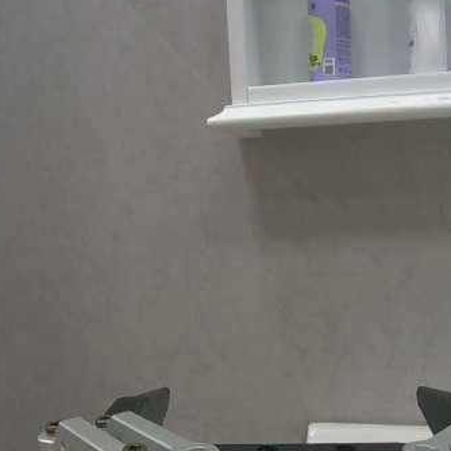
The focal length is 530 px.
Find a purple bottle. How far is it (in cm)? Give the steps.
Location: (328, 2)
Edges: (311, 21), (349, 21)
Apparent span = 349 - 311 = 38 px
Real span ≈ 3.9 cm
Depth = focal length * real span / apparent span = 530 * 3.9 / 38 = 54.4 cm
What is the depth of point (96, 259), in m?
0.72
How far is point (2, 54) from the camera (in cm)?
69.2
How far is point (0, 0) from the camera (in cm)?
68.0
